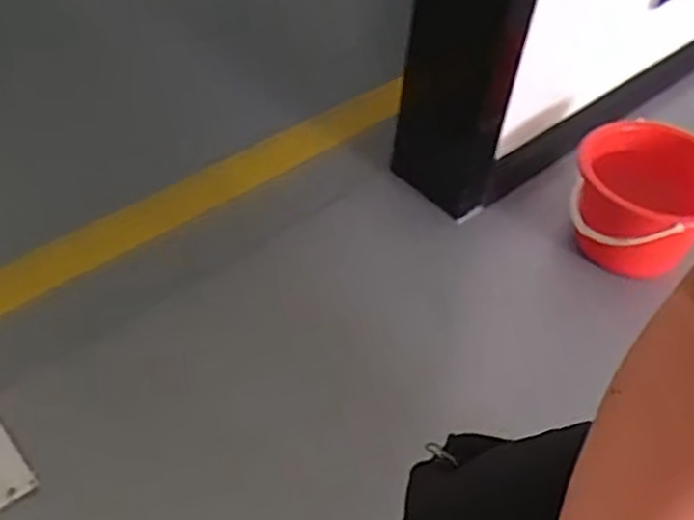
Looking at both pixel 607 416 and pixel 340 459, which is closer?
pixel 607 416

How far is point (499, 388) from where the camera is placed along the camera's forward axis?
935mm

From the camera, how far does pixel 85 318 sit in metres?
0.86

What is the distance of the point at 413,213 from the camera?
1.08 meters

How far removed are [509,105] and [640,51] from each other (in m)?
0.35

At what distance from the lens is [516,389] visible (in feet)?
3.08

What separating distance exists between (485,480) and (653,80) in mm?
982

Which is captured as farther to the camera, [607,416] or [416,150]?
[416,150]

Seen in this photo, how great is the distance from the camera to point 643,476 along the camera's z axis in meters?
0.30

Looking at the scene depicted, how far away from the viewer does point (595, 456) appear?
33.9 cm

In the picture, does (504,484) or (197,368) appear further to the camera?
(197,368)

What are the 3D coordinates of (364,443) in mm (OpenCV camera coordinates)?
(21, 223, 905)

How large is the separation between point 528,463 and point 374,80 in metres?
0.92

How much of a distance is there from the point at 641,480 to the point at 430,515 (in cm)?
15.7

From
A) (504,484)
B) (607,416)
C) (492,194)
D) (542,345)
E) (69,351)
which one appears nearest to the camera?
(607,416)

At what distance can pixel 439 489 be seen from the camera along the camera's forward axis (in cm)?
44.4

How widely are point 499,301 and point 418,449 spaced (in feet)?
0.68

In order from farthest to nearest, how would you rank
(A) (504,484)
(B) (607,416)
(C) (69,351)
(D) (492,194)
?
1. (D) (492,194)
2. (C) (69,351)
3. (A) (504,484)
4. (B) (607,416)

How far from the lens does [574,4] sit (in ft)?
2.98

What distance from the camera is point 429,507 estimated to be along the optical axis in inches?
17.17

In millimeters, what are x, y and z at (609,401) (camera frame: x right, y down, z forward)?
(123, 67, 355)

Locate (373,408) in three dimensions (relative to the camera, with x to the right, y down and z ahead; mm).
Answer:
(32, 182, 913)

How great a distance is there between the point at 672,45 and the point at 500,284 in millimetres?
572
